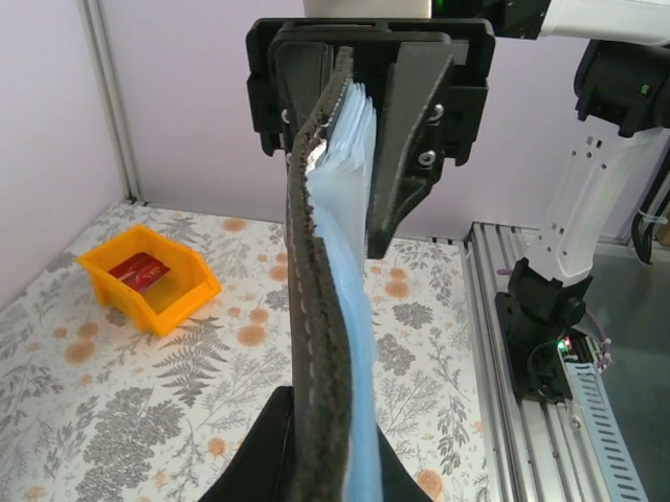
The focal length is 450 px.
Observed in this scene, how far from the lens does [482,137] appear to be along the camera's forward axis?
2.692ft

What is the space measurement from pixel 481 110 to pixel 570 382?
21.51 inches

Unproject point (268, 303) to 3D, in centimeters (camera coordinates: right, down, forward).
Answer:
(-10.6, 8.3, 70.9)

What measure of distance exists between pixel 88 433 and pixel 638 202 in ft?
3.151

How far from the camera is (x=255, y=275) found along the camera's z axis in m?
0.759

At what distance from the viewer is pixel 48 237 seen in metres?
0.742

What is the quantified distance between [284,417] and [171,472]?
49.4 centimetres

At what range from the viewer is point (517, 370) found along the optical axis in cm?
62.4

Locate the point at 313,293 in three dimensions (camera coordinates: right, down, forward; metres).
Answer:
(-0.004, 0.007, 0.075)

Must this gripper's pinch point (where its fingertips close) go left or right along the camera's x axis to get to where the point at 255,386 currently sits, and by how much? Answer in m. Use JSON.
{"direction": "left", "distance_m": 0.100}

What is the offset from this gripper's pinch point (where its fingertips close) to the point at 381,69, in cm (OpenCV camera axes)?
(2.1, -10.4, 8.0)

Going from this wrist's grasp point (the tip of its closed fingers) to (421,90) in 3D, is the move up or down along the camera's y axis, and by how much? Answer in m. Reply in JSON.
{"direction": "up", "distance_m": 0.089}

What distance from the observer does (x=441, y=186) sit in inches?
34.99

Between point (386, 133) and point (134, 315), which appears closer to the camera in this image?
point (386, 133)

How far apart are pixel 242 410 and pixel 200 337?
0.140 meters

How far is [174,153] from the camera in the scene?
0.914 metres

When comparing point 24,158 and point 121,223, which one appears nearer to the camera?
point 24,158

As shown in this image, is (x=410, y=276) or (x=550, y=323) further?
(x=410, y=276)

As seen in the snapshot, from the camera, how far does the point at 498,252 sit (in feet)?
2.800

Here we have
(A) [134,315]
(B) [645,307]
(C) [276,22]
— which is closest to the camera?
(C) [276,22]

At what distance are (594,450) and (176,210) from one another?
79.1cm

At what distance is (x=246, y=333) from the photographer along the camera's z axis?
65.8 centimetres

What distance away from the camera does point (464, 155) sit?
0.214 m

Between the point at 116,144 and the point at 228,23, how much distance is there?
344mm

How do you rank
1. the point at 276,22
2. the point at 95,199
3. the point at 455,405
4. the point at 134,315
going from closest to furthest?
the point at 276,22 < the point at 455,405 < the point at 134,315 < the point at 95,199

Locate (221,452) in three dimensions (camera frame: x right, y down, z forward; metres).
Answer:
(-0.131, 0.231, 0.511)

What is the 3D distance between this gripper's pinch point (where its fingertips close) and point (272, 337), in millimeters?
573
